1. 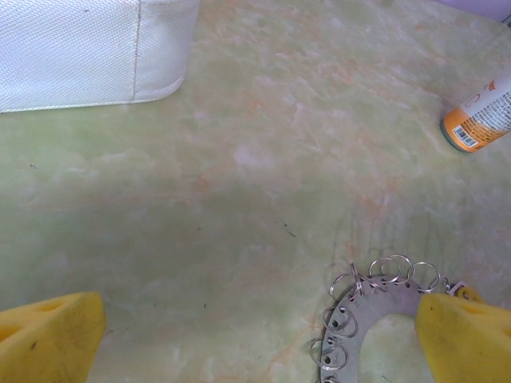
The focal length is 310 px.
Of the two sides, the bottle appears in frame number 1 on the right.
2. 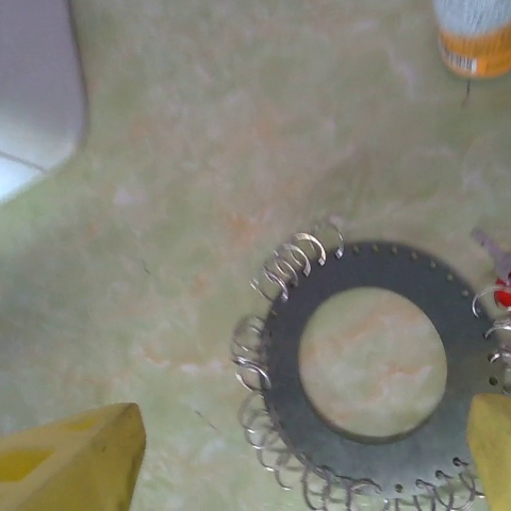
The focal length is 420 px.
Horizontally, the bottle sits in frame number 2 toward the right.
